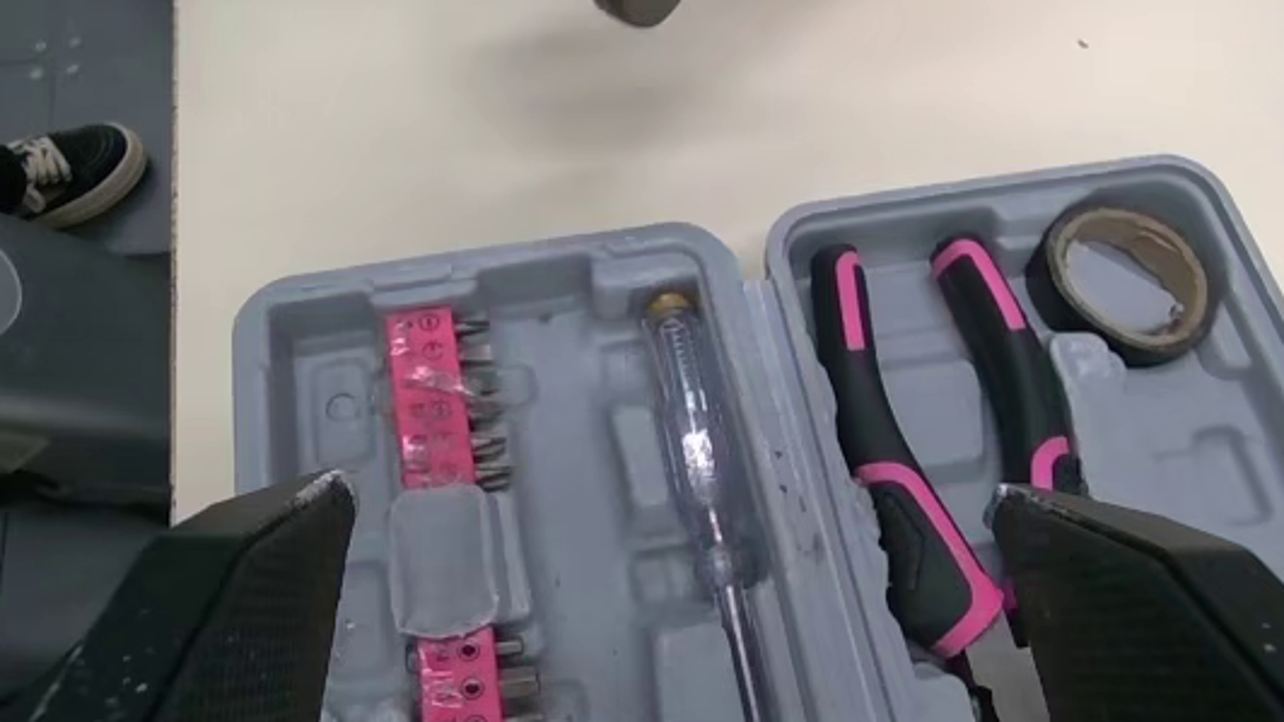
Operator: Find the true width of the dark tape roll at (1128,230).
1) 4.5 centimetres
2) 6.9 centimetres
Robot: 1
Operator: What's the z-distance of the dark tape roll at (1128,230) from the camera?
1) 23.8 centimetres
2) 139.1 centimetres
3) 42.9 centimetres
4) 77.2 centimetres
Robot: 1
